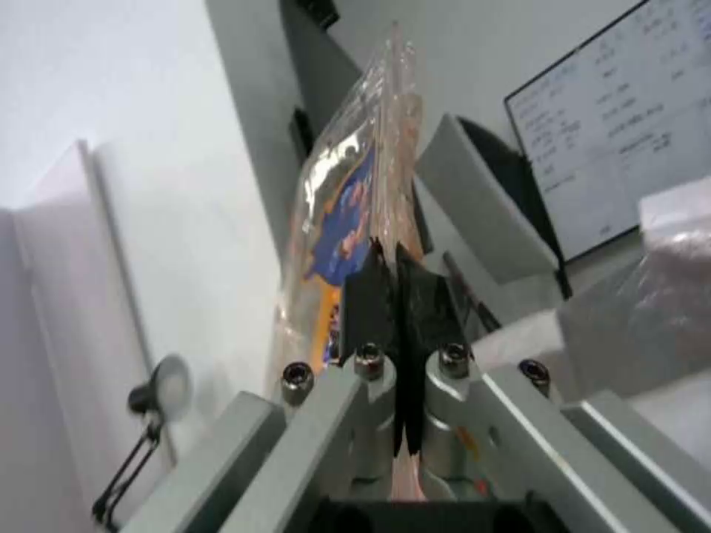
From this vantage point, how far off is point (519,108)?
Approximately 97.4 in.
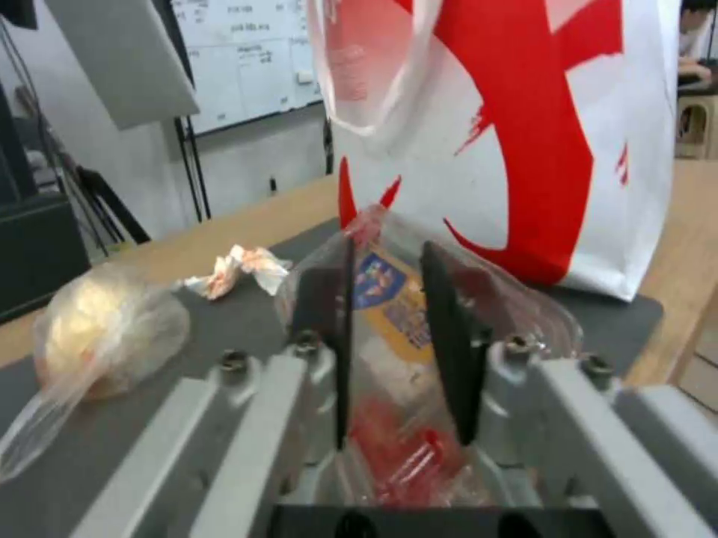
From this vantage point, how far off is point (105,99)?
Approximately 63.2 in.
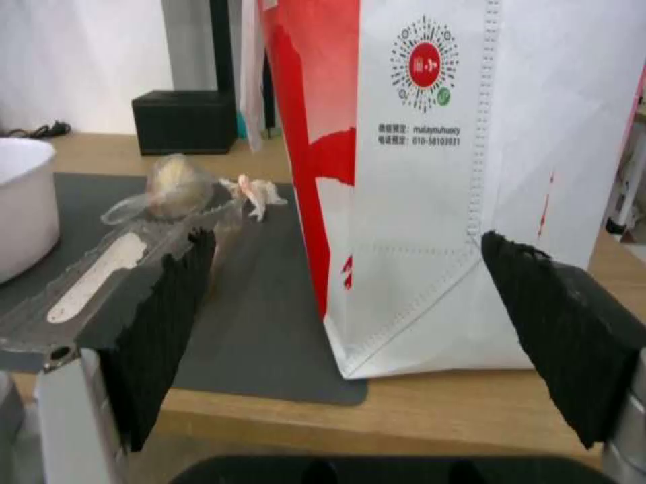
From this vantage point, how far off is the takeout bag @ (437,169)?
Approximately 9.3 in.
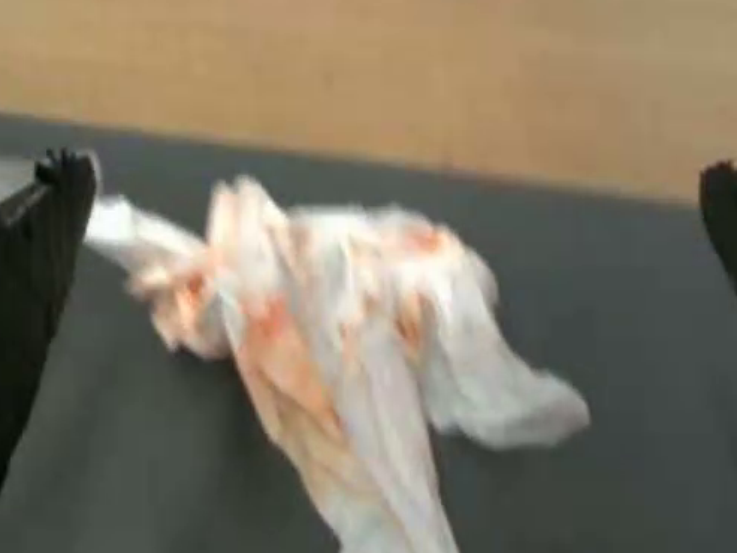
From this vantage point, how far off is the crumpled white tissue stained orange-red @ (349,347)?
Approximately 5.5 in.
